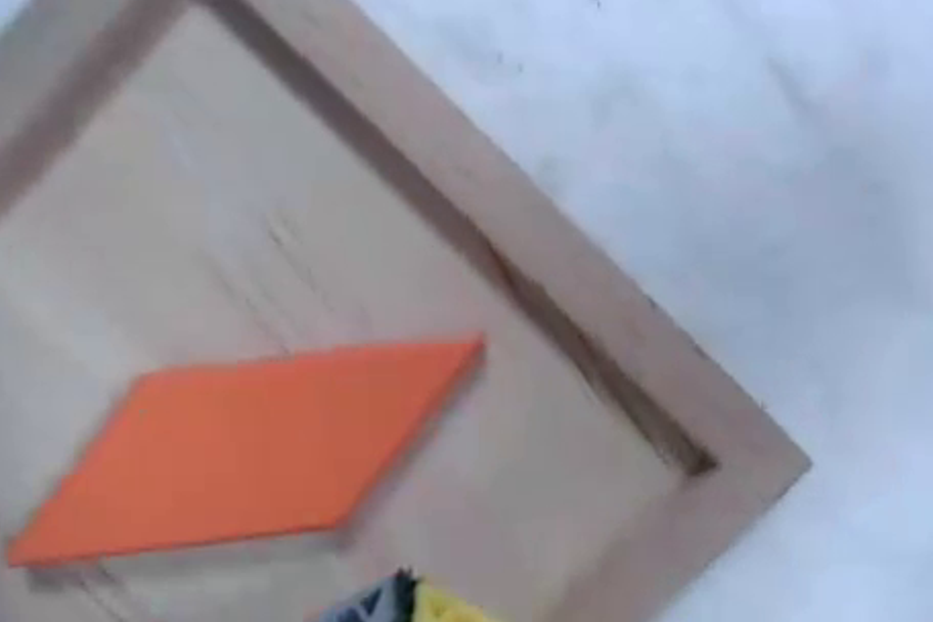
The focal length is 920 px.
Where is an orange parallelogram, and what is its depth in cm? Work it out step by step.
Location: (264, 447)
Opposite edges: (234, 365), (255, 536)
Apparent size = √((255 − 234)² + (536 − 365)²) = 172 px
True size ≈ 2.5 cm
Depth = focal length × true size / apparent size = 920 × 2.5 / 172 = 13.4 cm
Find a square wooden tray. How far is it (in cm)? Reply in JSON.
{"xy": [191, 164], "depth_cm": 13.9}
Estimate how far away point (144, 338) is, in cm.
14.2
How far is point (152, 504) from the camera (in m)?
0.138
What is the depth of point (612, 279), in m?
0.134
